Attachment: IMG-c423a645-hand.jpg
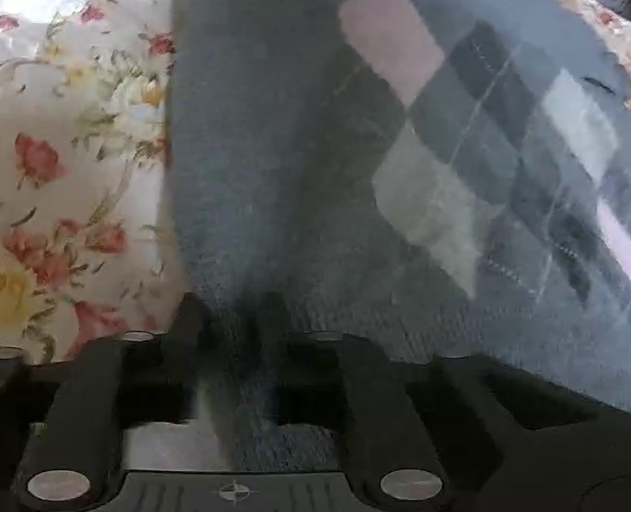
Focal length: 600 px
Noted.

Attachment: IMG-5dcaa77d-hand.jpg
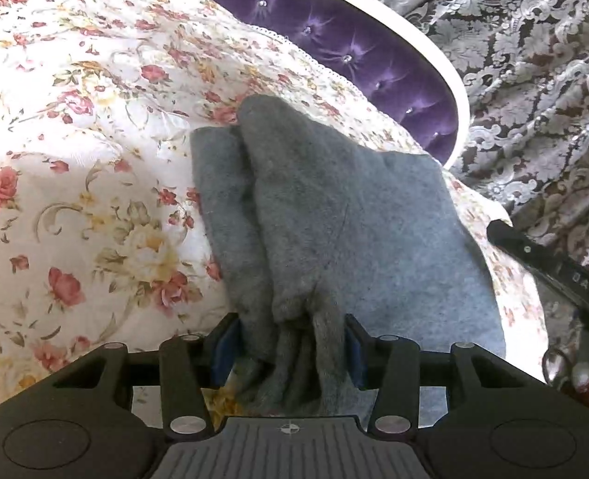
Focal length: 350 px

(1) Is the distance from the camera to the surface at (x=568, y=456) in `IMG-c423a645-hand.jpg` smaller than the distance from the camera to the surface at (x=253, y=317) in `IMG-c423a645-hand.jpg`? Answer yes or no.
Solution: Yes
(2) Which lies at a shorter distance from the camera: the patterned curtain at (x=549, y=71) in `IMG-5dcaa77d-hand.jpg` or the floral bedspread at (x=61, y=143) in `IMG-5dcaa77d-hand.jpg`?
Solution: The floral bedspread
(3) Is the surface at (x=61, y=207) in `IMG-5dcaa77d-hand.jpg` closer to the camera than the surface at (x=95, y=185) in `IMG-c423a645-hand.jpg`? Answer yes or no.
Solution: Yes
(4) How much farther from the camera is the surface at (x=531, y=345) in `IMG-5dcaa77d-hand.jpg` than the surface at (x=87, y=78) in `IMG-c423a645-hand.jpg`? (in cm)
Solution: 30.3 cm
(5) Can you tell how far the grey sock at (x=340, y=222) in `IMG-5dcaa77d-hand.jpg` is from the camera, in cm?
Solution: Approximately 17.6 cm
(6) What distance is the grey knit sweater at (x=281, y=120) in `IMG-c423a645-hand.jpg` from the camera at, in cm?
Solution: Approximately 19.9 cm
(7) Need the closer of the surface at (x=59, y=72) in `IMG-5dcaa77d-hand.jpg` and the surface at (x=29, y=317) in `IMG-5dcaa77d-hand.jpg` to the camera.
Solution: The surface at (x=29, y=317) in `IMG-5dcaa77d-hand.jpg`
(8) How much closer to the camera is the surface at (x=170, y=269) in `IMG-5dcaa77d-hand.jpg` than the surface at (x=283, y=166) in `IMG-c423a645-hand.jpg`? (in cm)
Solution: 4.6 cm
